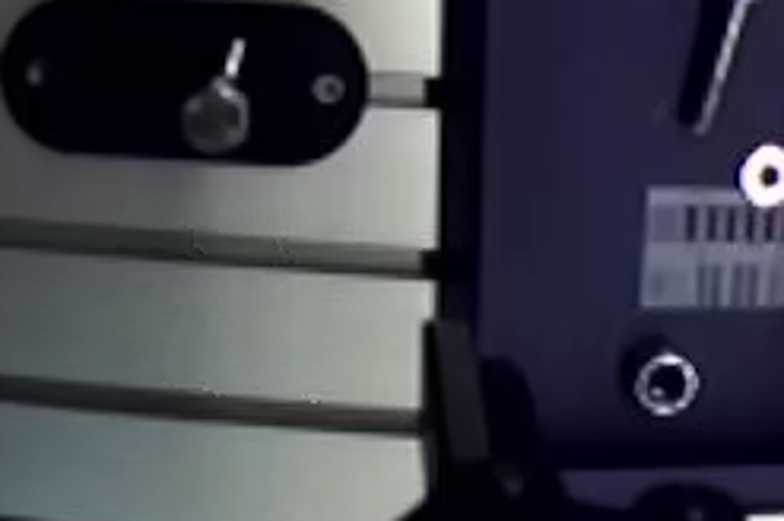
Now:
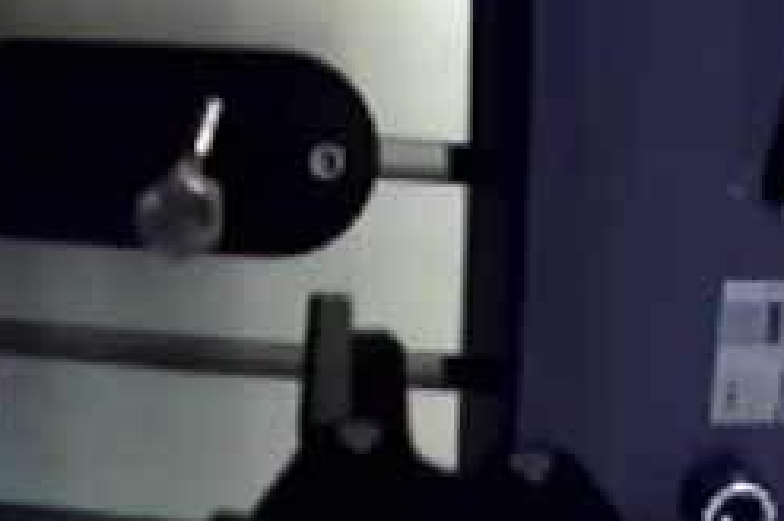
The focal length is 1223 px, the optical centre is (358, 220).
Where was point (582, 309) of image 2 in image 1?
[532, 210]
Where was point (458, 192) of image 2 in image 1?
[433, 115]
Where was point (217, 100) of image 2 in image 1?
[241, 40]
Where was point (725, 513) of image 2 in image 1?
[654, 382]
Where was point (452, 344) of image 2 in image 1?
[429, 241]
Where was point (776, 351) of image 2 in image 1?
[693, 248]
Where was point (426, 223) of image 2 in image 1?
[407, 141]
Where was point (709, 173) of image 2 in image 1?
[633, 99]
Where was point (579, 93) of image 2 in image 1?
[527, 35]
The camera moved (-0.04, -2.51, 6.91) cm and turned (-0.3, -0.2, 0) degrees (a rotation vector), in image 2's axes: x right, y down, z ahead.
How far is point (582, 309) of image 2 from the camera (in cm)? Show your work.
In image 1: (532, 210)
Lens distortion: small
Without the rotation = (532, 210) rotated by (0.3, 0.2, 0) degrees = (536, 204)
Shift in y = 204 − 309 = -105 px
Pixels from centre = 204 − 220 = -16 px
Depth = (focal length × move down − pixels from centre × move ahead) ÷ shift = (1223 × (-2.51) − (-16) × 6.91) ÷ (-105) = (-3069.73 − (-110.56)) ÷ (-105) = -2959.17 ÷ (-105) = 28.2 cm
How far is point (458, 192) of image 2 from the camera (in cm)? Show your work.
In image 1: (433, 115)
Lens distortion: small
Without the rotation = (433, 115) rotated by (0.3, 0.2, 0) degrees = (437, 109)
Shift in y = 109 − 192 = -83 px
Pixels from centre = 109 − 220 = -111 px
Depth = (focal length × move down − pixels from centre × move ahead) ÷ shift = (1223 × (-2.51) − (-111) × 6.91) ÷ (-83) = (-3069.73 − (-767.01)) ÷ (-83) = -2302.72 ÷ (-83) = 27.7 cm
